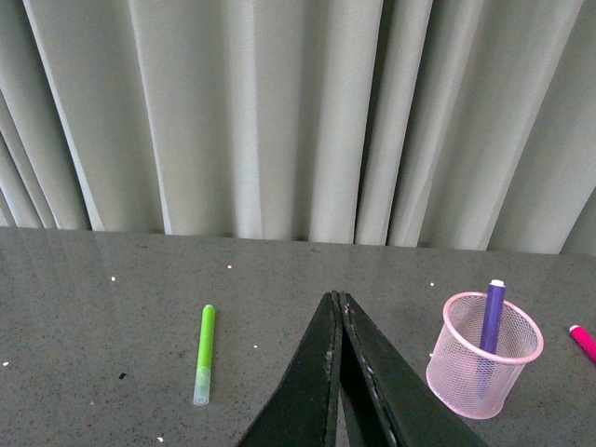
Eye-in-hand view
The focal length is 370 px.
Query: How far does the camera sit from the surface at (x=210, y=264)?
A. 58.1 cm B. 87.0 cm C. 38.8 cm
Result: A. 58.1 cm
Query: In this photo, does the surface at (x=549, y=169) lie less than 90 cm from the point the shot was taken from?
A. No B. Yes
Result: B. Yes
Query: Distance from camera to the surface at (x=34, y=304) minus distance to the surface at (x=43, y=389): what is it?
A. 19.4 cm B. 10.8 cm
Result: B. 10.8 cm
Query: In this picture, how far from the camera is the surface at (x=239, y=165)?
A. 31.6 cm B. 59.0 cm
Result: B. 59.0 cm
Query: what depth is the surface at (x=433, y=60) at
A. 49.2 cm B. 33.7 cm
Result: A. 49.2 cm
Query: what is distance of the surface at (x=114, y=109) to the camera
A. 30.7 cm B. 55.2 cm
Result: B. 55.2 cm
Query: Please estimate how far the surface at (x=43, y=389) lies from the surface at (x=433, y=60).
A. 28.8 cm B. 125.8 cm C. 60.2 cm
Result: C. 60.2 cm
